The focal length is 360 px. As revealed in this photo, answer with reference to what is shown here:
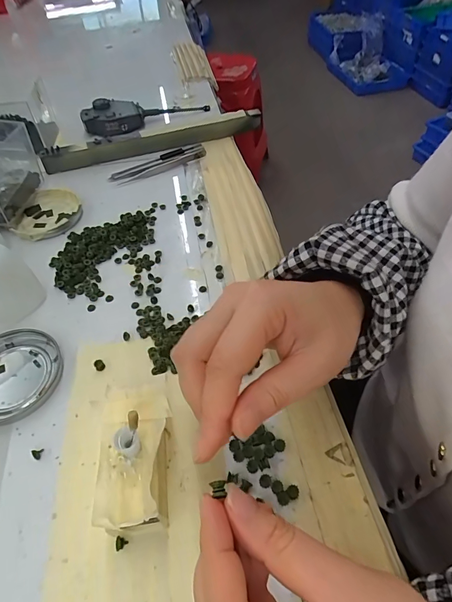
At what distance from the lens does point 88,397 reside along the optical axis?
0.28 metres

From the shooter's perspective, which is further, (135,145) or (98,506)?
(135,145)

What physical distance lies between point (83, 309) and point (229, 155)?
289 millimetres

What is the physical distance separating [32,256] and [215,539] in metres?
0.33

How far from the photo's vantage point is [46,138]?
0.56 meters

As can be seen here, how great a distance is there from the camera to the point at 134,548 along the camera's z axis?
0.704 feet

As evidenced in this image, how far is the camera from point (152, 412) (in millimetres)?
233

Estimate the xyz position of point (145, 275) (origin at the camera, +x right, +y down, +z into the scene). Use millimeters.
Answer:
(-78, -25, 351)

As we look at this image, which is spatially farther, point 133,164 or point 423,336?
point 133,164

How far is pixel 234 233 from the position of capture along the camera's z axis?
383mm

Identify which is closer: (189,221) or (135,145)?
(189,221)

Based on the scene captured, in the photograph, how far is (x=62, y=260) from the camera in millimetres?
364

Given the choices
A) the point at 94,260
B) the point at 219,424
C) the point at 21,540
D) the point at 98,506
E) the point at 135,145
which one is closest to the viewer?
the point at 219,424

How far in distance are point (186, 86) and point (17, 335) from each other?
1.747 ft

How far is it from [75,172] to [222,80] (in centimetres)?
122.3

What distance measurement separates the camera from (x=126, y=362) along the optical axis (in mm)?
295

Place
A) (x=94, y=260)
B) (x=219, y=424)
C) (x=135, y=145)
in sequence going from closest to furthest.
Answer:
(x=219, y=424) < (x=94, y=260) < (x=135, y=145)

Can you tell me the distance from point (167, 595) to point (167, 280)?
235mm

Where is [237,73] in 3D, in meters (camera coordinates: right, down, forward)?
(0.049, -0.941, 1.503)

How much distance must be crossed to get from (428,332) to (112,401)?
211 mm

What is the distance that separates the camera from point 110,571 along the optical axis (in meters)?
0.21

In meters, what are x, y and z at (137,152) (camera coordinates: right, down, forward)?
(-0.118, -0.199, 0.487)

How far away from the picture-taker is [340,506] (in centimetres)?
22.6
